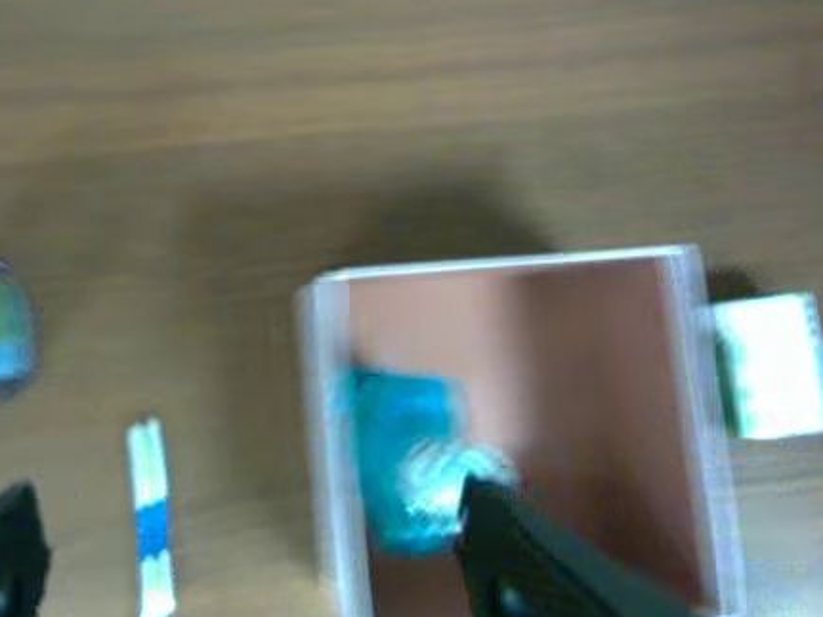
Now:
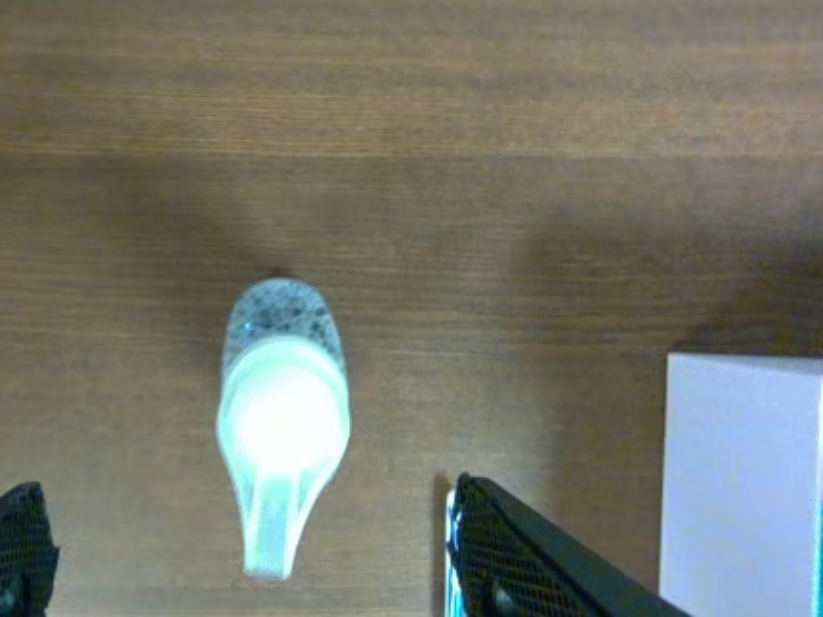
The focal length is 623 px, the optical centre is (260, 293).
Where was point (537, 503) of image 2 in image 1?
[217, 427]
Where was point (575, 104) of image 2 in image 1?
[212, 101]
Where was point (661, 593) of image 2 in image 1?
[324, 486]
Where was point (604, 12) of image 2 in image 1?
[227, 28]
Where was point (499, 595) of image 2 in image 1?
on the gripper
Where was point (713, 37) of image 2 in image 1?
[312, 41]
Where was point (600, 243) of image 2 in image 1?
[243, 208]
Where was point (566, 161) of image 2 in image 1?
[209, 146]
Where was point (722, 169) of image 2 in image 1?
[332, 140]
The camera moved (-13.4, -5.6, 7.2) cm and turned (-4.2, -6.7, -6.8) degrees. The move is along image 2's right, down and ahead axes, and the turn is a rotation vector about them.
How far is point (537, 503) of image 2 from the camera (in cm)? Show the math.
Match in image 1: (217, 427)
Lens distortion: small
With the camera's turn undone = (217, 427) rotated by (4.2, 6.7, 6.8) degrees = (277, 378)
Parallax in x = 277 - 537 = -260 px
Pixels from centre = 277 - 260 = 17 px
Depth = (focal length * move right - pixels from centre * move ahead) / parallax = (623 * (-13.4) - 17 * 7.2) / (-260) = (-8348.2 - 122.4) / (-260) = -8470.6 / (-260) = 32.6 cm
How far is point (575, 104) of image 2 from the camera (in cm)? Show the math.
Match in image 1: (212, 101)
Lens distortion: small
With the camera's turn undone = (212, 101) rotated by (4.2, 6.7, 6.8) degrees = (311, 50)
Parallax in x = 311 - 575 = -264 px
Pixels from centre = 311 - 260 = 51 px
Depth = (focal length * move right - pixels from centre * move ahead) / parallax = (623 * (-13.4) - 51 * 7.2) / (-264) = (-8348.2 - 367.2) / (-264) = -8715.4 / (-264) = 33.0 cm
